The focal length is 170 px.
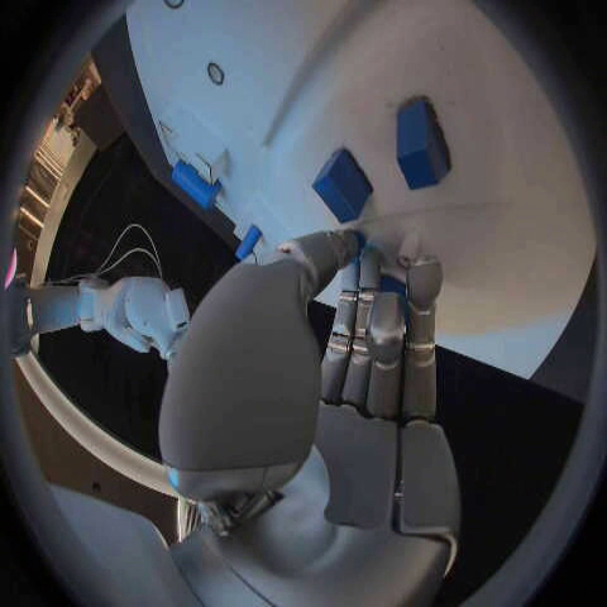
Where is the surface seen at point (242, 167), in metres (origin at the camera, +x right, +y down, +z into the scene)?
(-0.054, -0.094, 0.125)

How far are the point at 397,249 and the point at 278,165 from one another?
0.288 ft

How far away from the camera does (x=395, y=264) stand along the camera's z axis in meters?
0.11

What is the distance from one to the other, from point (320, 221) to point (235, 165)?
89 millimetres

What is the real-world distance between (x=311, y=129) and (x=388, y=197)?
0.04 meters

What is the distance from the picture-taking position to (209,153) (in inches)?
4.30

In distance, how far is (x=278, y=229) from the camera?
0.18 m

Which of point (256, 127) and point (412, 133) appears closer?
point (412, 133)

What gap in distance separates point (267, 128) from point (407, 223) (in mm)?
86

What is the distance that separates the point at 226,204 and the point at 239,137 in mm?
152

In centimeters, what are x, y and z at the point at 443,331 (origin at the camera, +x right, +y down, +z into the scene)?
(12.8, 2.1, 12.6)

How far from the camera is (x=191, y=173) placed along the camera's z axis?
0.16 meters

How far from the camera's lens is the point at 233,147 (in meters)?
0.11

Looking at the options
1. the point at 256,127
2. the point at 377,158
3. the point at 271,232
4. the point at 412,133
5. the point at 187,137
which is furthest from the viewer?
the point at 271,232

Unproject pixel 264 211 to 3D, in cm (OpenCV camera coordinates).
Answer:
(-4.1, -7.7, 16.6)

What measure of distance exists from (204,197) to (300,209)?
0.14 meters

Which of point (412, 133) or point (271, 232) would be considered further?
point (271, 232)

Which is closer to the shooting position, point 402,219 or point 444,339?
point 402,219

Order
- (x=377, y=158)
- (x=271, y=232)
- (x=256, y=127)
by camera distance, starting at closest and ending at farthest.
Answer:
(x=377, y=158)
(x=256, y=127)
(x=271, y=232)

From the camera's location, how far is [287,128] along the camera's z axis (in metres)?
0.07

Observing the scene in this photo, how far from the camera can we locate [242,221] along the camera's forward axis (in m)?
0.24

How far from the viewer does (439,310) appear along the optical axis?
11.0cm

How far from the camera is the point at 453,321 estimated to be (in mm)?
106
